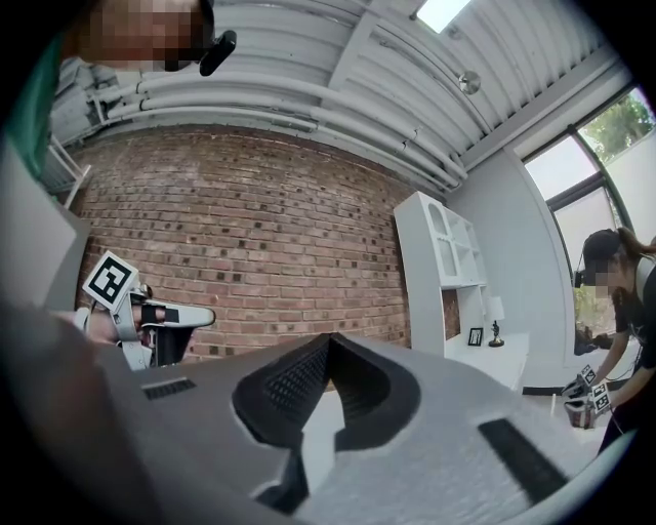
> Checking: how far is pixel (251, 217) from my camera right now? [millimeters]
797 mm.
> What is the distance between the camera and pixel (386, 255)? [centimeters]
107.4 cm.
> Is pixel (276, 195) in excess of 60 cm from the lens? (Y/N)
Y.
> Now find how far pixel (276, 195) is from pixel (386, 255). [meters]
0.848 m.
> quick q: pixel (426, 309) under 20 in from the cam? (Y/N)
N.
